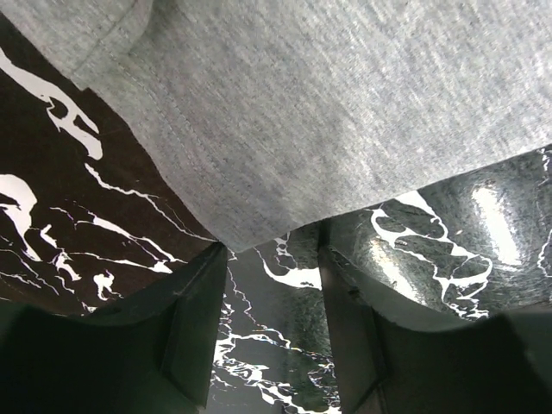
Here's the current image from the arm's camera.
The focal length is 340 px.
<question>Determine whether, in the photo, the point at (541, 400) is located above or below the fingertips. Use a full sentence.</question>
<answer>The point at (541, 400) appears below the fingertips in the photo.</answer>
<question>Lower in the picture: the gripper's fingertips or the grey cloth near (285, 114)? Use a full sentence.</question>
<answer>In the picture, the gripper's fingertips appear lower than the grey cloth near (285, 114).</answer>
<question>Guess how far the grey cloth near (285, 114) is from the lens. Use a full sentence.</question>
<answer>From the viewpoint of this photo, the grey cloth near (285, 114) is 11 cm away.</answer>
